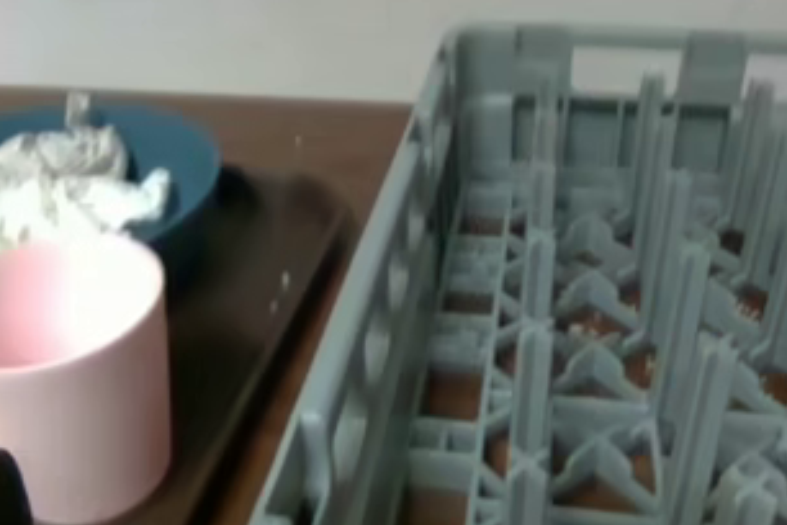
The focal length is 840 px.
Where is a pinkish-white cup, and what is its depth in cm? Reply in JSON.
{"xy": [45, 322], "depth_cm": 30.5}
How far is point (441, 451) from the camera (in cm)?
30.5
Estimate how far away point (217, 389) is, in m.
0.35
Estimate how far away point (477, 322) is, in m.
0.37
